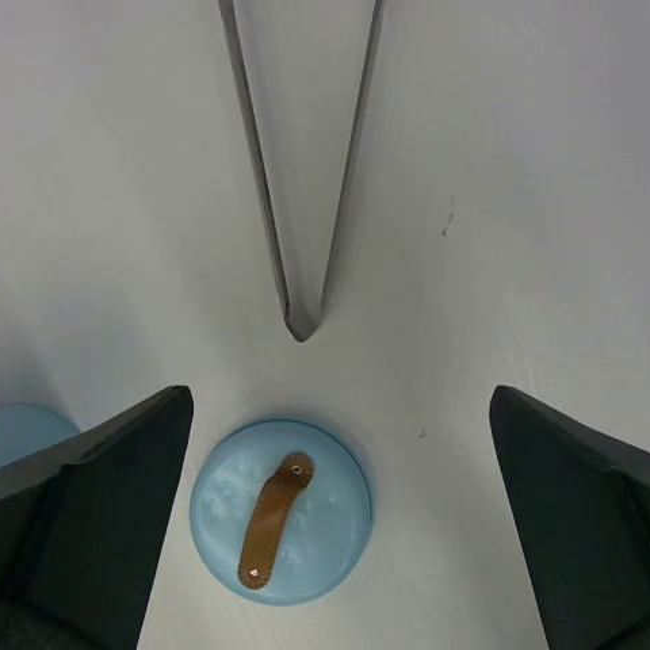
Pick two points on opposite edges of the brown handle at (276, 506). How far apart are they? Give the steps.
Real size ≈ 8.2 cm
Endpoints: (244, 585), (299, 452)
Apparent size = √((299 − 244)² + (585 − 452)²) = 144 px
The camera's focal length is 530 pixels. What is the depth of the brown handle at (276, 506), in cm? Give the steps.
Distance = focal length × real size ÷ apparent size = 530 × 8.2 ÷ 144 = 30.2 cm
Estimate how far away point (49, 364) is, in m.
0.334
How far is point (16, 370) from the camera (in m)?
0.335
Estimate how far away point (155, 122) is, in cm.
32.7
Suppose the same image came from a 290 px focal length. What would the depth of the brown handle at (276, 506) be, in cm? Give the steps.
Distance = focal length × real size ÷ apparent size = 290 × 8.2 ÷ 144 = 16.5 cm
